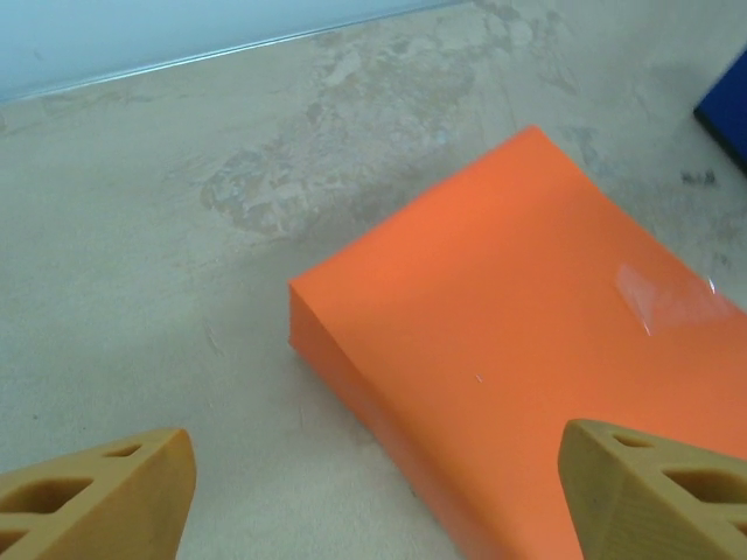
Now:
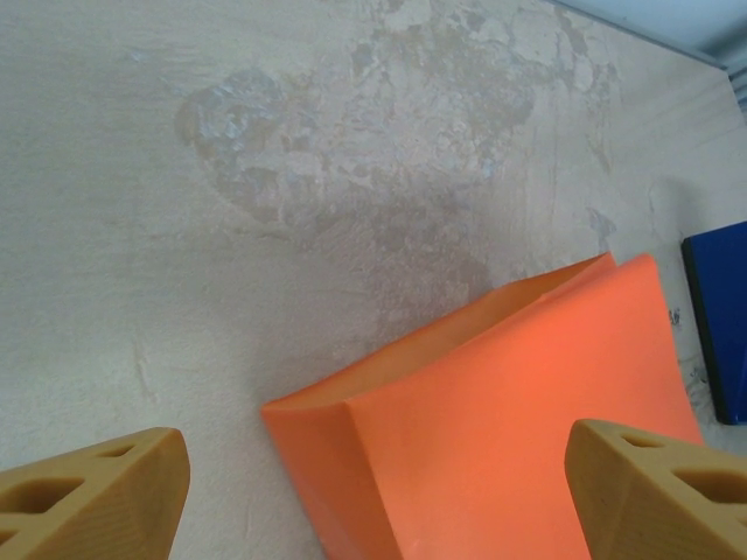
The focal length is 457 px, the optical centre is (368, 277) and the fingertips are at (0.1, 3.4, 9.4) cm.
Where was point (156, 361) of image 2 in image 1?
[220, 332]
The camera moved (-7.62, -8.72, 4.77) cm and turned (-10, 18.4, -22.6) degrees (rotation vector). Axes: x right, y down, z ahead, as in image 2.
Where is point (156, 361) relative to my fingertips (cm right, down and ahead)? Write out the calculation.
Match in image 1: (220, 332)
Lens distortion: small
Corrected for the turn = (220, 332) rotated by (10, -18.4, 22.6) degrees = (39, 151)
Shift in y = 151 - 361 = -210 px
Pixels from centre = 151 - 277 = -126 px
Depth = (focal length × move down - pixels from centre × move ahead) / shift = (457 × (-8.72) - (-126) × 4.77) / (-210) = (-3985.04 - (-601.02)) / (-210) = -3384.02 / (-210) = 16.1 cm
Right of the camera = (x - centre x) × depth / focal length = (156 - 368) × 16.1 / 457 = -7.5 cm
Down from the camera = (y - centre y) × depth / focal length = (361 - 277) × 16.1 / 457 = 3.0 cm
From the fingertips = (right, down, depth) - fingertips = (-7.5, 3.0, 16.1) - (0.1, 3.4, 9.4) = (-7.6, -0.4, 6.7) cm
Between the fingers? no
